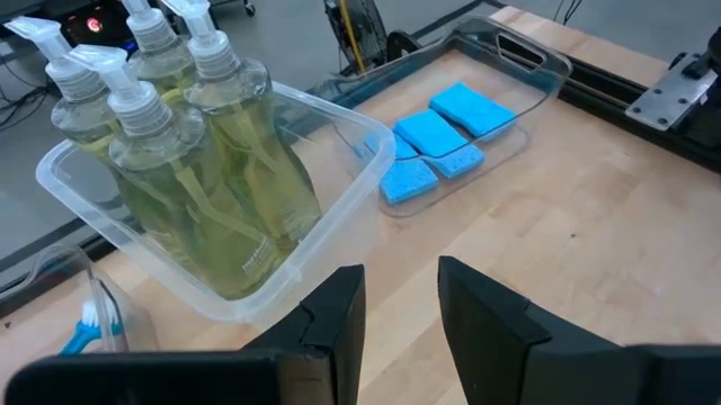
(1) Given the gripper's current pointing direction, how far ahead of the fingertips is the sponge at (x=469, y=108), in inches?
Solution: 16.1
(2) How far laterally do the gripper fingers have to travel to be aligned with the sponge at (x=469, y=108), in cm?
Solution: right: 13.0
